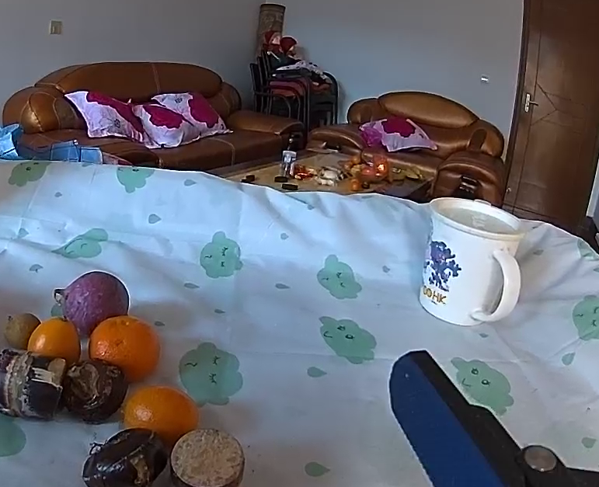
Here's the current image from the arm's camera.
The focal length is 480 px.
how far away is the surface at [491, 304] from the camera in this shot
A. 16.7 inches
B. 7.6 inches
A
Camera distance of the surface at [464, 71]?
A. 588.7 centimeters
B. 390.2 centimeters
B
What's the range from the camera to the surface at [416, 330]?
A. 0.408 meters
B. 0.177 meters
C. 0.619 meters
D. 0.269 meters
A
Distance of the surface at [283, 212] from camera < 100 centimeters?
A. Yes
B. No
A
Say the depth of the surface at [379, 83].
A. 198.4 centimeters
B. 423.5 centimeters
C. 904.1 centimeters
B
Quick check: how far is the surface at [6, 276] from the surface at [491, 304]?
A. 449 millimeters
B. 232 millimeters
A
